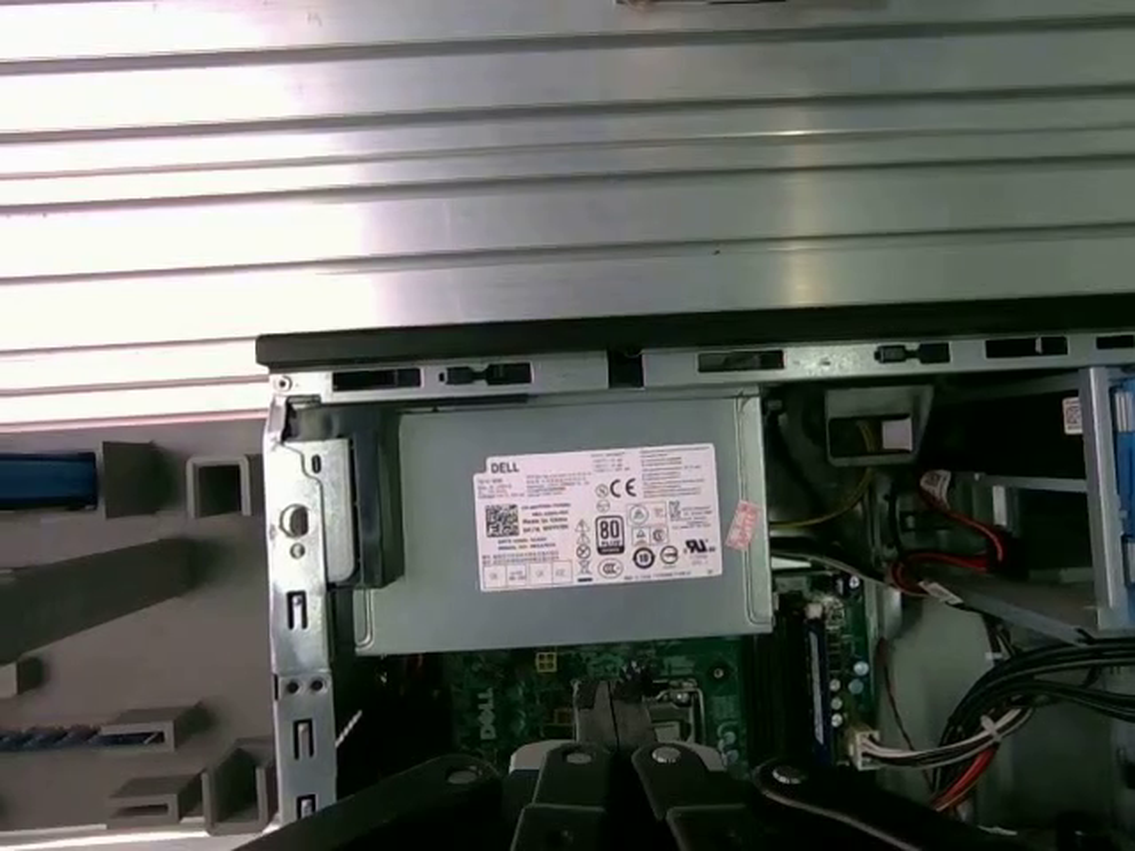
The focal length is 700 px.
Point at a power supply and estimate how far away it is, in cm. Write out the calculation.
Position in the image: (568, 534)
Edges: (551, 403), (565, 644)
Apparent size = √((565 - 551)² + (644 - 403)²) = 241 px
Actual size ≈ 7.6 cm
Depth = focal length × actual size / apparent size = 700 × 7.6 / 241 = 22.1 cm
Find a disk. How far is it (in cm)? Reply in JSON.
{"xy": [45, 481], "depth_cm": 30.1}
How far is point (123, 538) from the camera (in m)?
0.367
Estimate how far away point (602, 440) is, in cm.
22.3
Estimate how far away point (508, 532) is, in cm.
22.2
